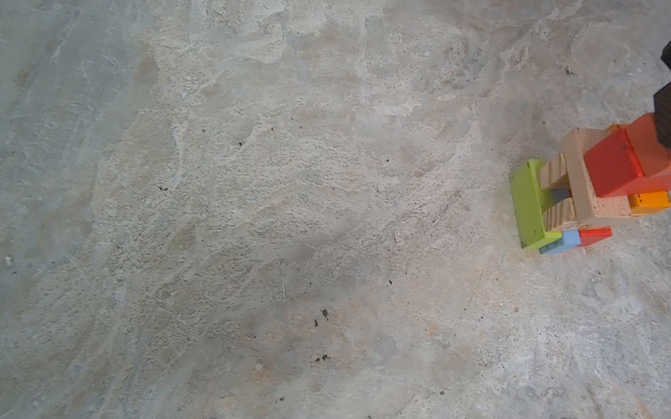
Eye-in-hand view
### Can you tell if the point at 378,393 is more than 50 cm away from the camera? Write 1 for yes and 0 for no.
0

